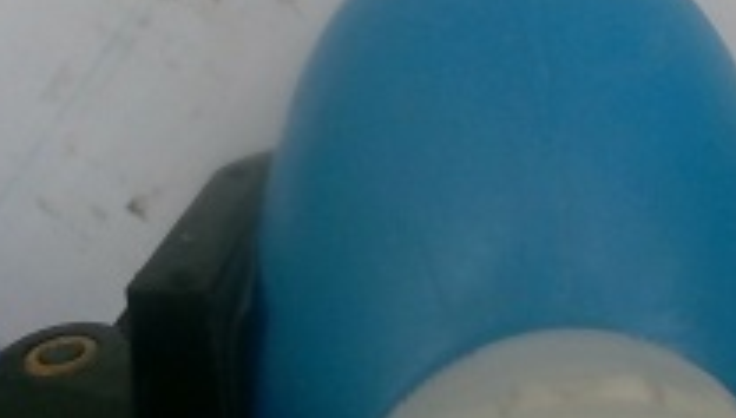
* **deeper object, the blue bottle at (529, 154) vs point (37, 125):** point (37, 125)
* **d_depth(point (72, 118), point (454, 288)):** 20 cm
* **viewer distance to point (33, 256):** 28 cm
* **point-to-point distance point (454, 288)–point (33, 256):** 25 cm
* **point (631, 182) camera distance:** 8 cm
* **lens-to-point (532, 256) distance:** 7 cm
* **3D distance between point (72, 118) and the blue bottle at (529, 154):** 23 cm
